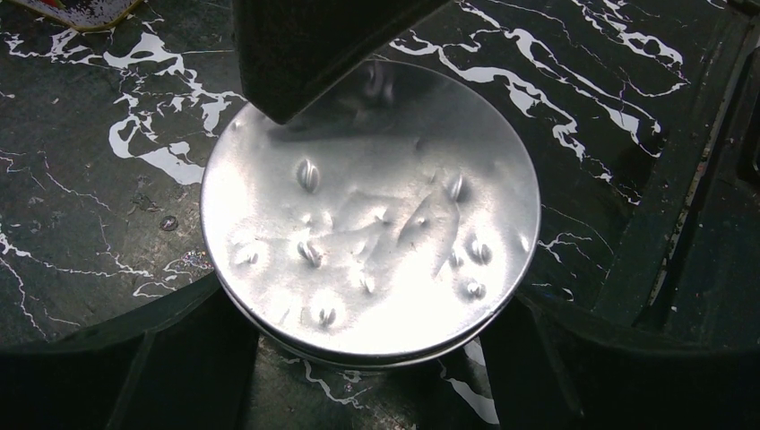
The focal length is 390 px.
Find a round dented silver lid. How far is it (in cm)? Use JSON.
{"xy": [370, 202], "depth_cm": 9.0}
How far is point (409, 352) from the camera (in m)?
0.077
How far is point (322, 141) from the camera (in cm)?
9.7
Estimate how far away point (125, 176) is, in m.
0.160
